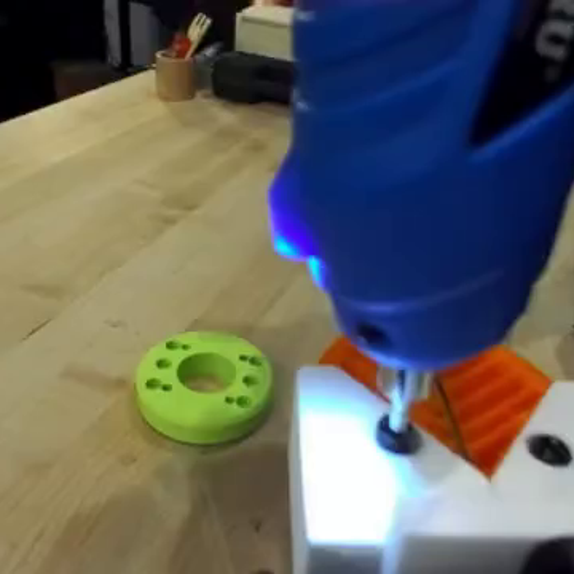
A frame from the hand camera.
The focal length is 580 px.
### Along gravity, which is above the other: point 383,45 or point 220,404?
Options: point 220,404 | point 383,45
point 383,45

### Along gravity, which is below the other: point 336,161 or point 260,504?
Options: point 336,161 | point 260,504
point 260,504

